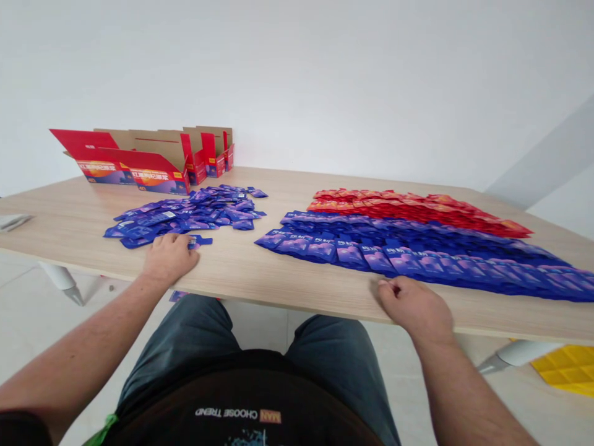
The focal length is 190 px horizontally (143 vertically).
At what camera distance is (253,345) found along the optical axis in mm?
876

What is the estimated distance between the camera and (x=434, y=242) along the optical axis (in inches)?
23.91

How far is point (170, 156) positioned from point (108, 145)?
228mm

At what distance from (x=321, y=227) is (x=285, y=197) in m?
0.299

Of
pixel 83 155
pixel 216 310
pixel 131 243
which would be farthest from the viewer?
pixel 83 155

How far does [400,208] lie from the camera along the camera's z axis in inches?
27.82

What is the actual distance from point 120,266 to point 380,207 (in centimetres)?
76.9

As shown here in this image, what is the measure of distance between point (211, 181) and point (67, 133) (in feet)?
1.948

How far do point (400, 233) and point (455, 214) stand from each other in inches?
9.82

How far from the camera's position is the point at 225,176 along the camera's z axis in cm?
110.6

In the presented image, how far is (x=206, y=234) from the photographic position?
50.6 centimetres

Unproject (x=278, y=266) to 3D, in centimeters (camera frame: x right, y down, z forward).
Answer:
(-4.4, 13.5, 44.9)

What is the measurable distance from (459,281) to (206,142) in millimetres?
1034

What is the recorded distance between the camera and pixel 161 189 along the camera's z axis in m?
0.677

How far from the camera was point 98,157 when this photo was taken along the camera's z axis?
1.977 feet

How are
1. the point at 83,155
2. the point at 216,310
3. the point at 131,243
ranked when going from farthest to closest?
the point at 83,155 → the point at 216,310 → the point at 131,243

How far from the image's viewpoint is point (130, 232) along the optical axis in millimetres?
417

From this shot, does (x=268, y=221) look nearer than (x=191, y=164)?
Yes

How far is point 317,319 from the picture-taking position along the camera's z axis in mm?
609

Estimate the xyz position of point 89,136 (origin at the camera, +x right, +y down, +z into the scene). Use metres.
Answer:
(-0.740, -0.417, 0.553)

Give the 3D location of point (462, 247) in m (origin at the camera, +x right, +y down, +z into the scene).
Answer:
(0.425, 0.087, 0.615)

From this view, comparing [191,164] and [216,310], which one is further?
[191,164]
